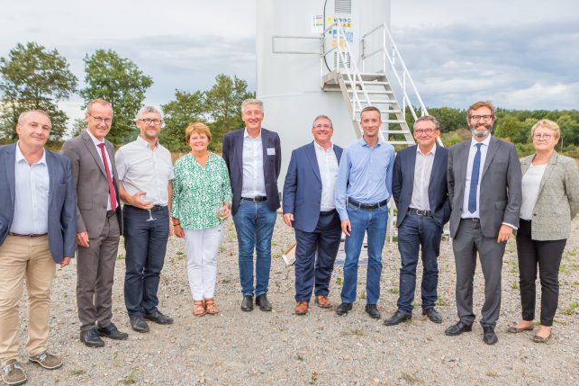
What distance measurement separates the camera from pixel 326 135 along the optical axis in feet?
18.8

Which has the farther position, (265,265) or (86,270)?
(265,265)

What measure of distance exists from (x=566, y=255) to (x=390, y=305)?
198 inches

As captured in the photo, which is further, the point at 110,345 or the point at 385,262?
the point at 385,262

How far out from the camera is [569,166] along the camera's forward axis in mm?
4989

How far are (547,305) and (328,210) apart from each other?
2473 mm

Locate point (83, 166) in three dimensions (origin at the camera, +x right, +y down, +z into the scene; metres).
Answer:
(-1.93, -0.24, 4.64)

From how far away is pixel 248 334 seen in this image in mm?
5395

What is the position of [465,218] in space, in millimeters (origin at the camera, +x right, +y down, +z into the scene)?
(1803, 257, 5181)

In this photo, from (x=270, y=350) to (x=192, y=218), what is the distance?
1.66 meters

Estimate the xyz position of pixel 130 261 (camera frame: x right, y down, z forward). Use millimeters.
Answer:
(-1702, 730, 5318)

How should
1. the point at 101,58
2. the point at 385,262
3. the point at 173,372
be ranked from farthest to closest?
the point at 101,58, the point at 385,262, the point at 173,372

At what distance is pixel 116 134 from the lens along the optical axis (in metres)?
33.4

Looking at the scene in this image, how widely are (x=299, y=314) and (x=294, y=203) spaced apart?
132cm

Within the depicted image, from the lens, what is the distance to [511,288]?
24.2ft

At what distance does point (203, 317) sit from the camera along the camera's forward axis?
590 cm

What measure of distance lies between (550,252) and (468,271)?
2.61 feet

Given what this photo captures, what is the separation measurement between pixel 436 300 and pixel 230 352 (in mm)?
2833

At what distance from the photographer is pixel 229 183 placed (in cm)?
578

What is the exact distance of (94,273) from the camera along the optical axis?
484cm

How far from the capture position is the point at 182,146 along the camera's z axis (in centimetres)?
3739

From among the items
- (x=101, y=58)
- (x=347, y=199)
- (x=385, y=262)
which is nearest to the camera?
(x=347, y=199)
